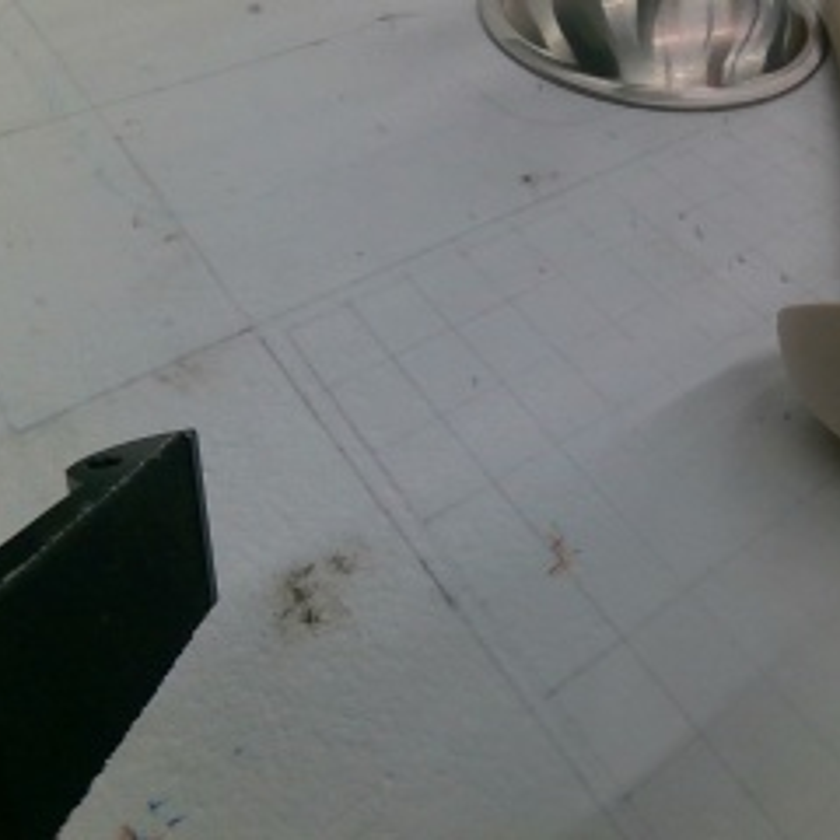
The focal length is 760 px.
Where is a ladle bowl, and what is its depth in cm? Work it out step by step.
Location: (652, 54)
Opposite edges: (512, 56), (820, 56)
Size in the image = 820 - 512 = 308 px
Actual size ≈ 12.6 cm
Distance = focal length × actual size / size in the image = 760 × 12.6 / 308 = 31.1 cm
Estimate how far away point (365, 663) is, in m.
0.16
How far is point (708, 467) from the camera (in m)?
0.19
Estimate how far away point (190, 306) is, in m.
0.21
